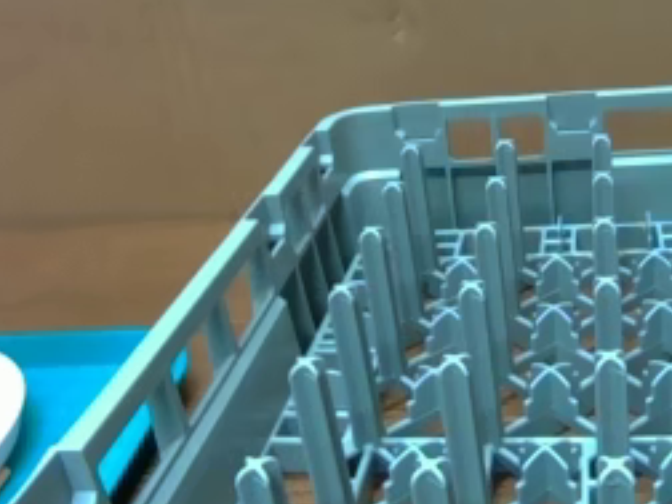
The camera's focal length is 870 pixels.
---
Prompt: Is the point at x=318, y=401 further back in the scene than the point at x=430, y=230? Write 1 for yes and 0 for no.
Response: 0

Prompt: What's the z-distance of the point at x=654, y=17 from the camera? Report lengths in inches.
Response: 21.0 inches

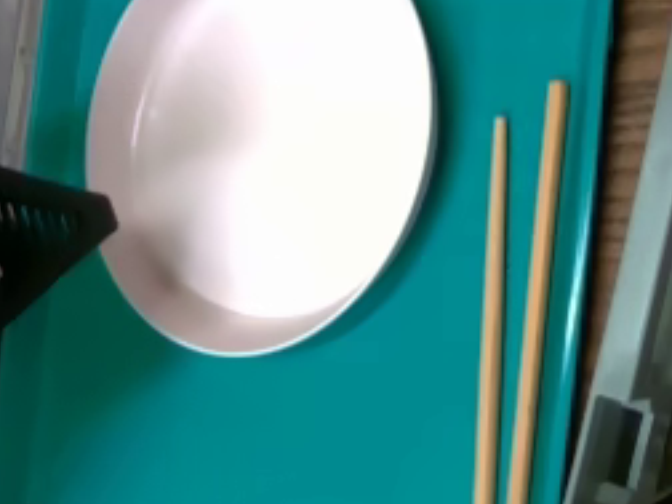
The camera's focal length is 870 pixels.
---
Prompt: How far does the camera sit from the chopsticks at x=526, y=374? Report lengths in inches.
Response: 11.7 inches

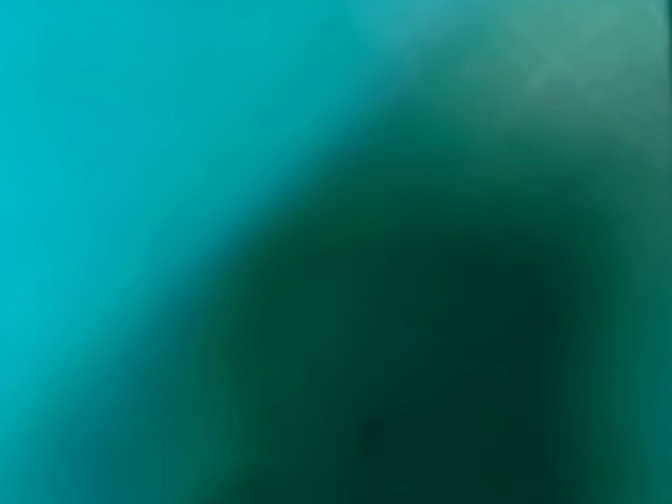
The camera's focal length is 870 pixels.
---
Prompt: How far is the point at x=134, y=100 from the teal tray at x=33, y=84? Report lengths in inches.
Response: 0.5 inches

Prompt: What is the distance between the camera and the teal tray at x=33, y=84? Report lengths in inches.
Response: 4.5 inches

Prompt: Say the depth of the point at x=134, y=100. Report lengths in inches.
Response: 4.4 inches

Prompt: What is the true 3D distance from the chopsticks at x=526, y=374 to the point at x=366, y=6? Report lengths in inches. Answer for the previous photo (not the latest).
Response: 6.2 inches

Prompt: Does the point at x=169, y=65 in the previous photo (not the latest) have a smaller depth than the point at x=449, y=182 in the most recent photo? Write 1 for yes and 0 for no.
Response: 0

